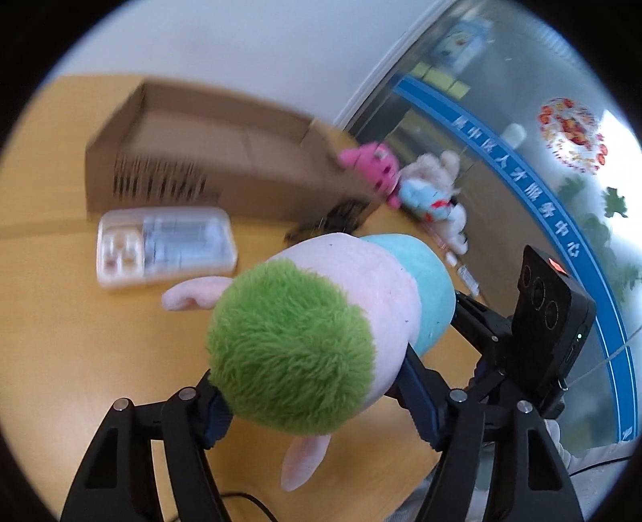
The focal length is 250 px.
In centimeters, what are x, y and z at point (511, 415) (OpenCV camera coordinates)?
(7.1, 5.2, 6.0)

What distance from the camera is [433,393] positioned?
0.074 meters

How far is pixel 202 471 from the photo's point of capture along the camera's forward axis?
4.3cm

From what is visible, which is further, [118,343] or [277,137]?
[277,137]

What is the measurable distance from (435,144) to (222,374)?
3.414ft

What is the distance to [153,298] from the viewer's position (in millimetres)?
203

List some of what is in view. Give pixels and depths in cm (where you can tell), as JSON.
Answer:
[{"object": "cardboard box", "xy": [209, 161]}, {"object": "table", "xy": [48, 249]}, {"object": "plush toy", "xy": [321, 333], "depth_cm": 7.6}]

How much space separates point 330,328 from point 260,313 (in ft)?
0.077

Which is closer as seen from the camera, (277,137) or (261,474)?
(261,474)

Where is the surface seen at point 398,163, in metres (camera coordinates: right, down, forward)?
(0.334, -0.494, 0.966)

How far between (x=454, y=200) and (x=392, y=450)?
0.689 m

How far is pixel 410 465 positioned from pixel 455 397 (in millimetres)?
271

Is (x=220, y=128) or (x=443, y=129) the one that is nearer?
(x=220, y=128)

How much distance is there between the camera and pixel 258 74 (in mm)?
681

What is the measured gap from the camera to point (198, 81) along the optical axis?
61.2cm

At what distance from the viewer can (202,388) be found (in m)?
0.079

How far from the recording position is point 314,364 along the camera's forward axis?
7.4cm

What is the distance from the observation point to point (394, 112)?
3.078 feet
